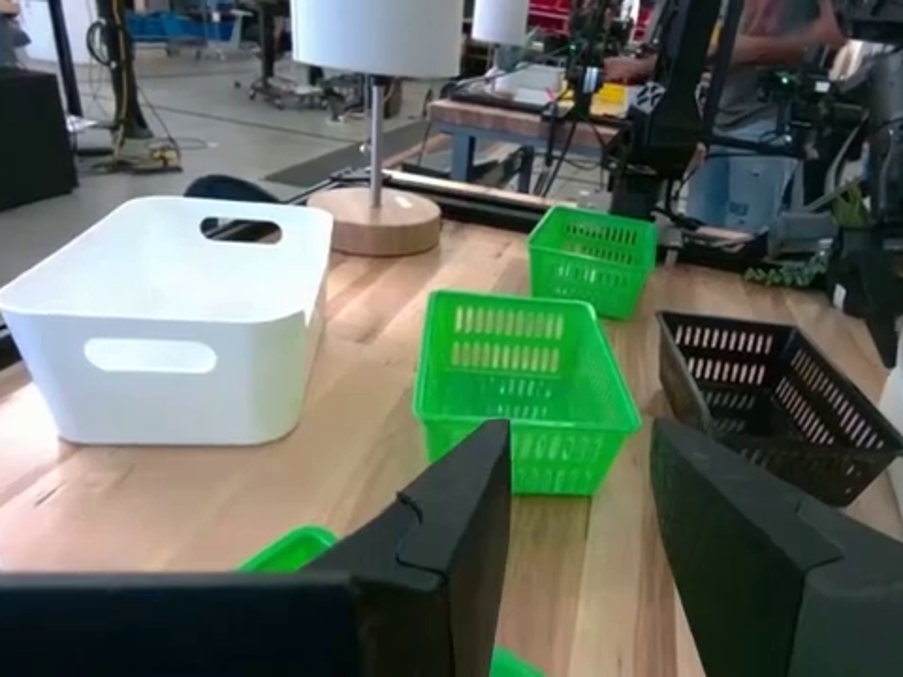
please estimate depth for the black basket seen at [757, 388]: 46.6 cm
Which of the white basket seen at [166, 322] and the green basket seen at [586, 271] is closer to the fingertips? the white basket
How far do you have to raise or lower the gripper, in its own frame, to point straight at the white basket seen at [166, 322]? down by 3.5 cm
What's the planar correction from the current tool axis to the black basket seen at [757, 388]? right by 16.0 cm / down by 13.6 cm
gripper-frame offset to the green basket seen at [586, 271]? right by 3.5 cm / down by 7.0 cm / forward by 43.7 cm
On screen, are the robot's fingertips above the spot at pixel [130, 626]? yes
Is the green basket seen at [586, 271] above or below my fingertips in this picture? above
